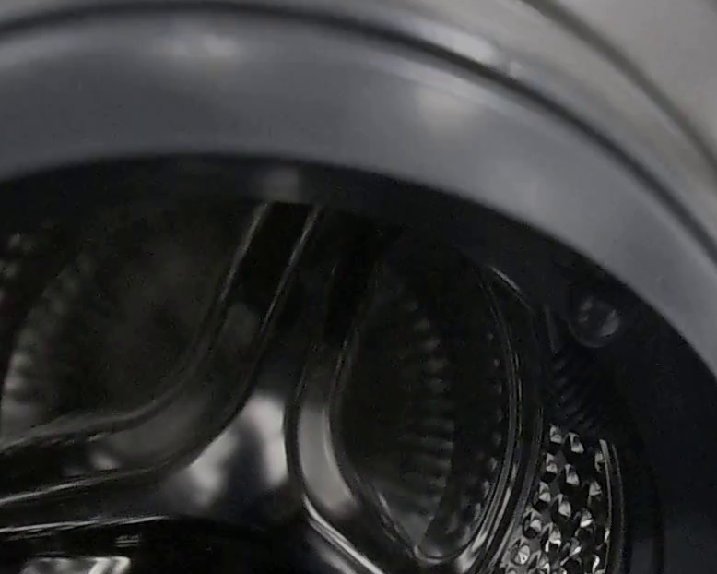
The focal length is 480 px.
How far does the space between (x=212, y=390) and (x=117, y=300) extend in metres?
0.09

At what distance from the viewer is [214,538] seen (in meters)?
0.32

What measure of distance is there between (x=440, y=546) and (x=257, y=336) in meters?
0.26

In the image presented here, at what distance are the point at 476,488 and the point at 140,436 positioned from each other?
0.29 m

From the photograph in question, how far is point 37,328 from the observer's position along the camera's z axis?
32.0 cm

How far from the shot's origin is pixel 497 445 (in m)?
0.40

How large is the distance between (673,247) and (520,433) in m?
0.36

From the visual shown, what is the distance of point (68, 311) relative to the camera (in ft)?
1.07

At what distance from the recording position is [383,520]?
378 millimetres

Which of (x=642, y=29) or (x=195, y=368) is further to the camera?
(x=195, y=368)

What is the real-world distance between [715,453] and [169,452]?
32.3 cm

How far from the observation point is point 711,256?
0.07 m

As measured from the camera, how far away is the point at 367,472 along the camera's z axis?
375 millimetres

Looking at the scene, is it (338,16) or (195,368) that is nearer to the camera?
(338,16)

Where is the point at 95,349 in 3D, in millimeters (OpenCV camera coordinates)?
(-185, 35, 324)

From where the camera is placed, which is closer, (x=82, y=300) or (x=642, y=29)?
(x=642, y=29)

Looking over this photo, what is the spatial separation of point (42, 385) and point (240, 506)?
16.6cm

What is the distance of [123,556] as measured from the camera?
0.31 meters

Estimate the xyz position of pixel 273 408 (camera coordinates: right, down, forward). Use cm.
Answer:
(-6.1, 8.2, 33.0)

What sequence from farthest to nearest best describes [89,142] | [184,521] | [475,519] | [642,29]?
[475,519]
[184,521]
[642,29]
[89,142]

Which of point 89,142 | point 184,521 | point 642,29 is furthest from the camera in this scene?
point 184,521

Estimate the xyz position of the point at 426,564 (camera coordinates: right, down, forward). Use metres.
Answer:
(0.057, 0.254, 0.389)

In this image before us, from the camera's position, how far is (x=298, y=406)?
33.4cm
